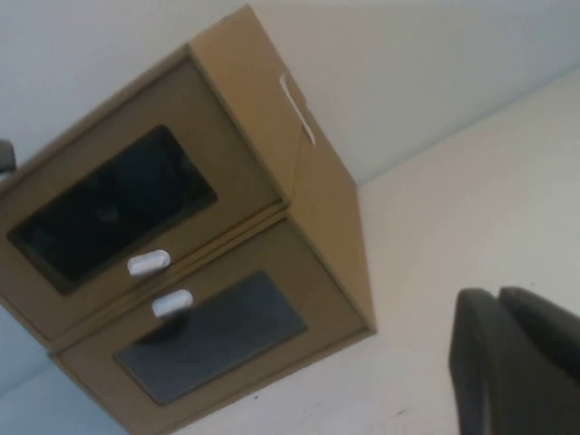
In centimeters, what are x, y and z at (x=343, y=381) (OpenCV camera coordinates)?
(5.1, 13.3, 46.1)

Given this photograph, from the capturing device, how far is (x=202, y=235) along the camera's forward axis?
45.4 cm

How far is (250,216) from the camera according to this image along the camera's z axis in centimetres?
44.3

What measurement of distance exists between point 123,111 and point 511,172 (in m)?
0.386

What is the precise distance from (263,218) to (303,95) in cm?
32.9

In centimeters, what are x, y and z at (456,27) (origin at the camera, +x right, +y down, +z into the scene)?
(21.3, -24.1, 67.8)

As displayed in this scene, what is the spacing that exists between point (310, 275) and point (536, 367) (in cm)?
37.6

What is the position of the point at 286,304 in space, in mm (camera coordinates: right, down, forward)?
(4, 71, 477)

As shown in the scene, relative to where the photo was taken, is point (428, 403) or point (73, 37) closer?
point (428, 403)

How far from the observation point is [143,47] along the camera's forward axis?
692 mm

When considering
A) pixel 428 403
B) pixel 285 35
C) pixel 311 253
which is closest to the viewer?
pixel 428 403

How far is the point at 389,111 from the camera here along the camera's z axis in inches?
28.78

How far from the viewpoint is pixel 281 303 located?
47.6cm

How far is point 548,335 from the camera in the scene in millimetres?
93

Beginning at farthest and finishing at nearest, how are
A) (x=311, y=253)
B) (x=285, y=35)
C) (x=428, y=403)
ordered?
(x=285, y=35) > (x=311, y=253) > (x=428, y=403)

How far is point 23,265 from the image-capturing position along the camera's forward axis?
47.6cm

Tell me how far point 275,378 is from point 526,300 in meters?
0.438

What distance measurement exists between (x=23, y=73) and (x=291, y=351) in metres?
0.504

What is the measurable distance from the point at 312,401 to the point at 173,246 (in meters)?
0.177

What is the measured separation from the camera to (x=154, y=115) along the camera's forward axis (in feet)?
1.334

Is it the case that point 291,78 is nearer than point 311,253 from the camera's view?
No

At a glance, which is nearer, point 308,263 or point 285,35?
point 308,263

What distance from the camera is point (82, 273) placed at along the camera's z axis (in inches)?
18.80
